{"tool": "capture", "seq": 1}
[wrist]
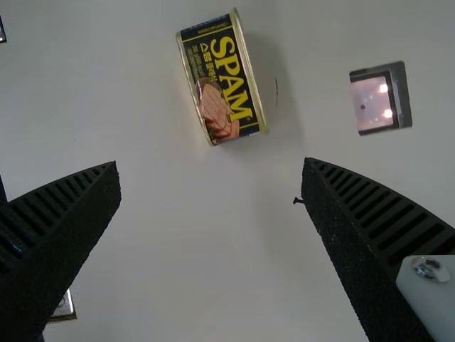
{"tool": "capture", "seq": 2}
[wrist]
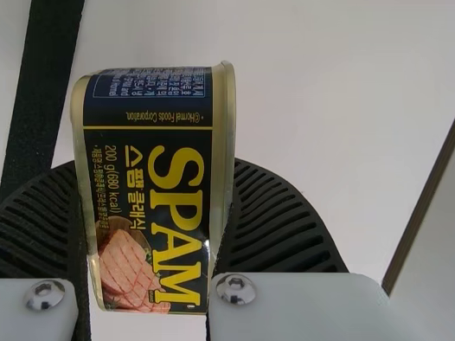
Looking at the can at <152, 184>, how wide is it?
Maybe 0.045 m.
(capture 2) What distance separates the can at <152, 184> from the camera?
Estimated at 0.097 m.
